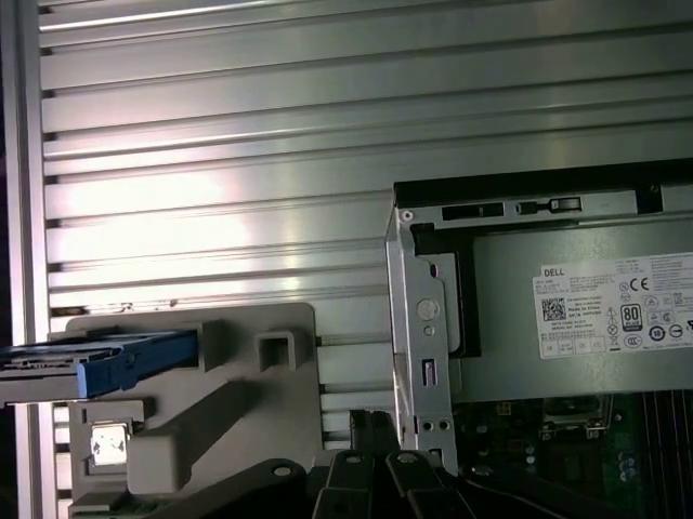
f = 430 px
(1) What's the distance to the spot at pixel (506, 149) from the camera position?
1) 17.1 cm
2) 35.6 cm
3) 8.2 cm
4) 4.0 cm
Solution: 2
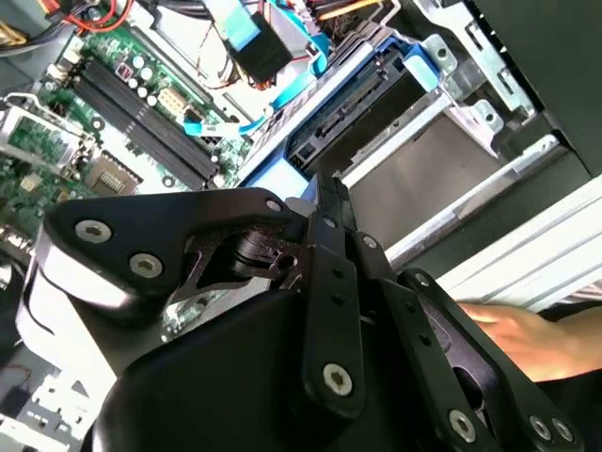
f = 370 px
(2) What's the distance to the spot at pixel (91, 149) from the camera position?
1) 32.5 cm
2) 101.3 cm
3) 57.4 cm
4) 178.7 cm
Solution: 1
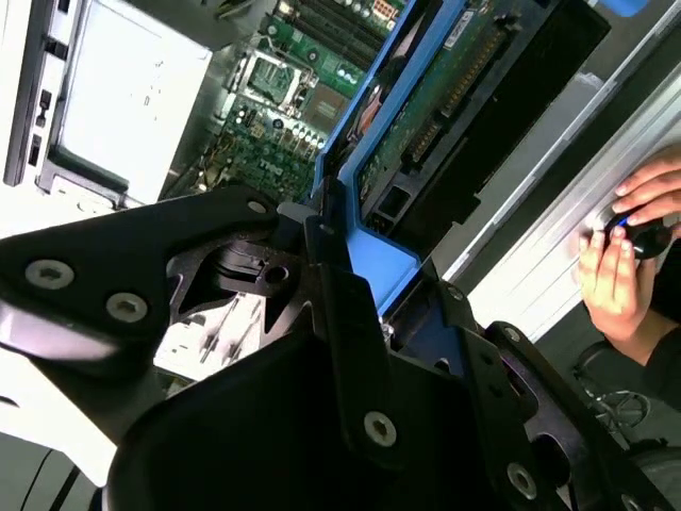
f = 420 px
(3) What's the distance to the spot at pixel (260, 488) from the camera position?
1) 5.7 cm
2) 9.5 cm
3) 3.5 cm
Solution: 1
